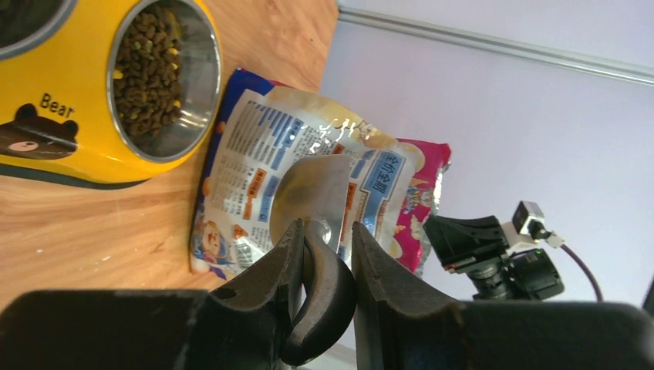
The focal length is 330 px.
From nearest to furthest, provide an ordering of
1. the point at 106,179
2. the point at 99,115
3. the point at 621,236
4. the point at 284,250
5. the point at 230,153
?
the point at 284,250
the point at 99,115
the point at 106,179
the point at 230,153
the point at 621,236

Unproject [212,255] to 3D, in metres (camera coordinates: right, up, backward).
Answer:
(-0.158, -0.089, -0.436)

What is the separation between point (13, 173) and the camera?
0.723 ft

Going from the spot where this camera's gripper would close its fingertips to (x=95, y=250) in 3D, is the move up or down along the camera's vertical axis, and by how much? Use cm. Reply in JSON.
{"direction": "down", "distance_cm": 4.1}

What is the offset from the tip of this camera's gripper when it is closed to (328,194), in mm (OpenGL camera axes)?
(-1, 14, -29)

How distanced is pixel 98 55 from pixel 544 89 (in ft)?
3.07

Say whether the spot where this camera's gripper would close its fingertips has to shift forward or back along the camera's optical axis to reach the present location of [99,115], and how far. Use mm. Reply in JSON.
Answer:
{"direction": "forward", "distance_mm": 72}

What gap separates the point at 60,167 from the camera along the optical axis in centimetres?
23.5

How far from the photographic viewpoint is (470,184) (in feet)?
2.91

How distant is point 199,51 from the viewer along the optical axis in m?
0.32

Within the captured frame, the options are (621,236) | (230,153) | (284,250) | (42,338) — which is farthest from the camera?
(621,236)

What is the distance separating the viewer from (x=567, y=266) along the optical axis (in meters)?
0.85

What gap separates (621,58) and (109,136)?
103.8 centimetres

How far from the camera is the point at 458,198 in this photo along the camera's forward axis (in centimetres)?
89.6

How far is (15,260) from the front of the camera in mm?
240

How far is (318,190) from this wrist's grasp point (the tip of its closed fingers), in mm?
35

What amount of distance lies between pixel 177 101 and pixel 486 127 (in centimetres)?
77.5

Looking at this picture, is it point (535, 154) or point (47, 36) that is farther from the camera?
point (535, 154)

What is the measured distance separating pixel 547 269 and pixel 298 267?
53.4 cm

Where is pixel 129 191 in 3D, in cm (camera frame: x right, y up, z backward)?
(-20.2, -0.4, -32.7)

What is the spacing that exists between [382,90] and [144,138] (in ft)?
2.36

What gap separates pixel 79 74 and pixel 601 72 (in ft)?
3.36

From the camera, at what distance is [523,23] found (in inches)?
31.78

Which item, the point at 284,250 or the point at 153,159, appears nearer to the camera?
the point at 284,250

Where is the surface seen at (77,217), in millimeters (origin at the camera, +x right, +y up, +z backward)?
(-217, -25, -279)

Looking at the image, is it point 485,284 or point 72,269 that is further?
point 485,284

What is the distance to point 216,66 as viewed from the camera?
0.34m
